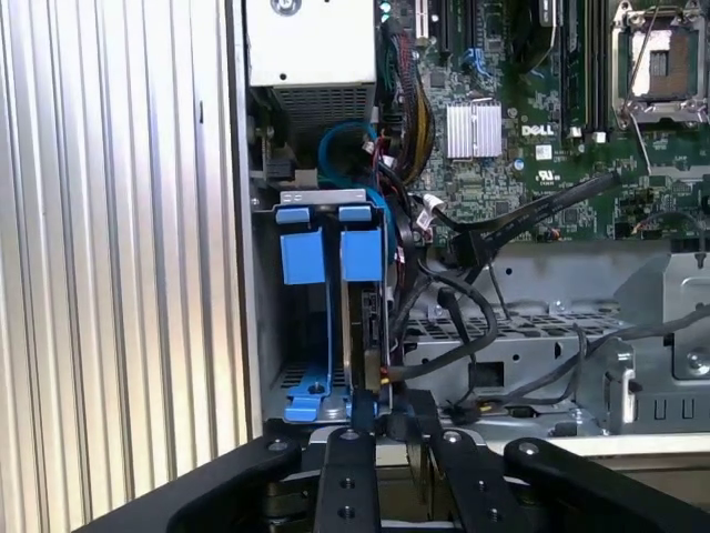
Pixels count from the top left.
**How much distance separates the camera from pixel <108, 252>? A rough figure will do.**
About 38 centimeters.

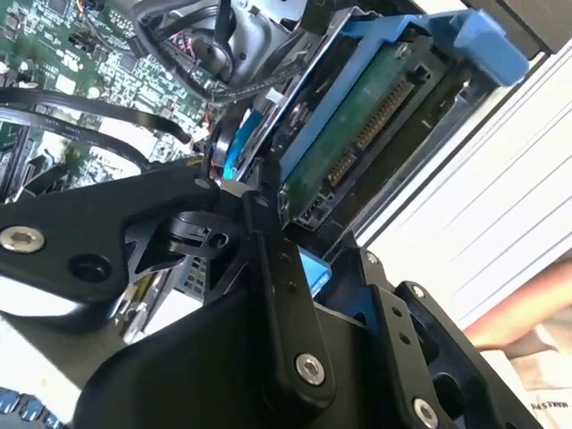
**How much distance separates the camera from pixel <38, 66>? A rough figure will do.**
About 28 centimeters.

